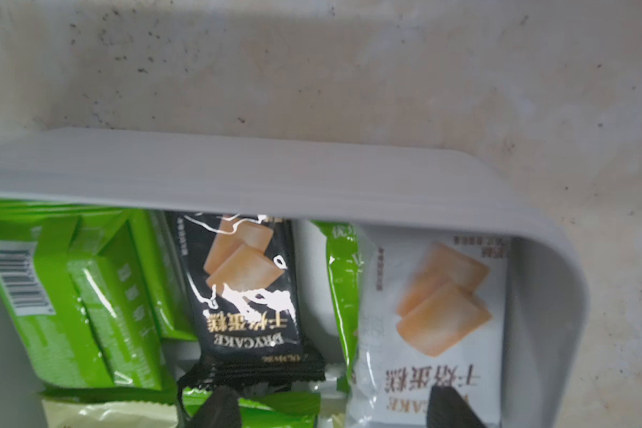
### If someone accidentally deleted half the image and the green packet seen at (63, 266) survived, which half went, right or left?
right

### From the wrist camera's view, if the gripper slides right, is it moving away from or toward the green packet seen at (63, 266)?
away from

### If the robot turned its wrist camera as little as possible so that the white packet seen at (433, 279) just slipped out of view, would it turn right or left?
left

### If the white packet seen at (433, 279) and the dark packet seen at (234, 248) are sorted by x with reverse=False, which ends up last, the white packet seen at (433, 279) or the dark packet seen at (234, 248)?
the white packet

